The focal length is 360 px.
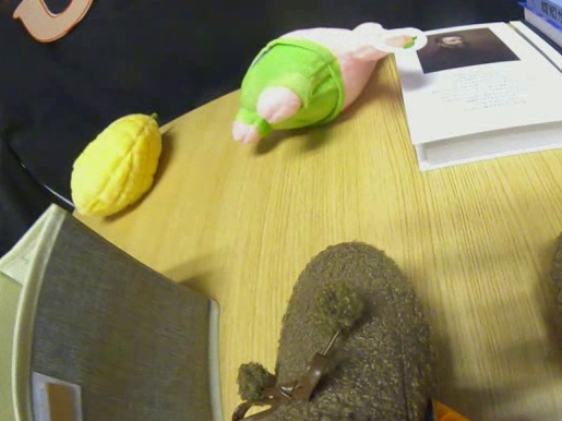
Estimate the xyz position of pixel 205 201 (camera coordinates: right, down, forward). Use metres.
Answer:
(-0.093, -0.015, 0.434)

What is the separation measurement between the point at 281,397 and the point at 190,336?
0.559 ft

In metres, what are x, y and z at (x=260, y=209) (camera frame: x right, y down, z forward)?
(-0.022, -0.001, 0.369)

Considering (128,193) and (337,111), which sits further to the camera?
(128,193)

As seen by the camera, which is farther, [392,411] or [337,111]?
[337,111]

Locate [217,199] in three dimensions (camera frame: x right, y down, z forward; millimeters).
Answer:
(-76, -17, 422)

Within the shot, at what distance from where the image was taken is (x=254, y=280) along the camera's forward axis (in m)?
0.313

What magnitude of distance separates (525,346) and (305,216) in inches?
8.80

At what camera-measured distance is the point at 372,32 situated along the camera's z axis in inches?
11.78

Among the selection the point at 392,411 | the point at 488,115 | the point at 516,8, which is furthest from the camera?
the point at 516,8

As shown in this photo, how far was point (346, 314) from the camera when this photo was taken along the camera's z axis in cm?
12.9

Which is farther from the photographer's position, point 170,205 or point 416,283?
point 170,205

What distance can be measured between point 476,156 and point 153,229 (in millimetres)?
398

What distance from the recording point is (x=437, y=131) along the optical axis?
0.879 feet

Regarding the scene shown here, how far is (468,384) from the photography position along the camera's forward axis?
0.170 metres

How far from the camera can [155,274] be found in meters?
0.259

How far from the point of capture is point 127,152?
47.5 centimetres

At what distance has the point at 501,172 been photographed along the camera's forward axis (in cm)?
25.1

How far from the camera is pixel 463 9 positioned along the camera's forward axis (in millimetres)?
473

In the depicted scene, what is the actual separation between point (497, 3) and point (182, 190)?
0.604 meters

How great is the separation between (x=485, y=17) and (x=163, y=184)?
1.997 ft

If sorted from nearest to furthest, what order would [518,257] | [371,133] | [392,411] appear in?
[392,411]
[518,257]
[371,133]

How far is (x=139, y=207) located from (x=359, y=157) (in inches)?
13.95
